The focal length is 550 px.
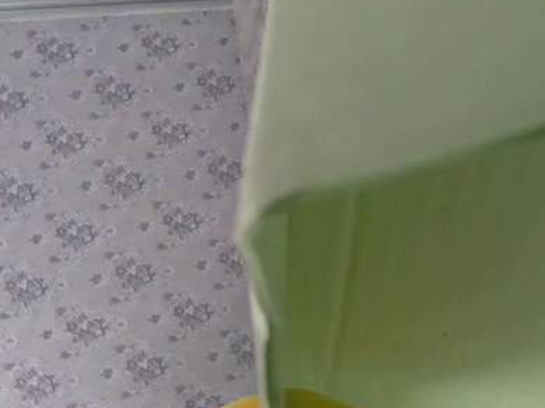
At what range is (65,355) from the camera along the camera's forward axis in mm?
656

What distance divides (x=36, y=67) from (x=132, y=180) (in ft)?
0.603

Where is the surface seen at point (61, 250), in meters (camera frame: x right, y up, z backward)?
(-0.257, -0.057, -0.669)

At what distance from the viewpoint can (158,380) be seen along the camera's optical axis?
672 millimetres

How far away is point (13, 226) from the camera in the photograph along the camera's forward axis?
662 millimetres

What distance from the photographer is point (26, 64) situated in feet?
2.243

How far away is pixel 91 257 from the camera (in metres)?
0.674

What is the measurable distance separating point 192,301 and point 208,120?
23.2 centimetres

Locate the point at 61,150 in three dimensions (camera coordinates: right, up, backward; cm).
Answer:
(-26.1, 6.6, -68.1)

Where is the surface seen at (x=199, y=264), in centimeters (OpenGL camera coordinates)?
(-9.2, -7.7, -69.5)

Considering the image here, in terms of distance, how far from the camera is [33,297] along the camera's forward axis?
0.657 m

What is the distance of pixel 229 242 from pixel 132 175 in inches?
5.83

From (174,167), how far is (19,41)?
247mm

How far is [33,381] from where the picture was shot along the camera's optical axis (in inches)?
25.46

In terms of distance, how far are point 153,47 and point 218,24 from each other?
9.1cm

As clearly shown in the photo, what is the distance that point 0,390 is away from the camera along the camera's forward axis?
25.17 inches

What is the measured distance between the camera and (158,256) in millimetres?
688

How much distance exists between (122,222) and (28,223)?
110 mm
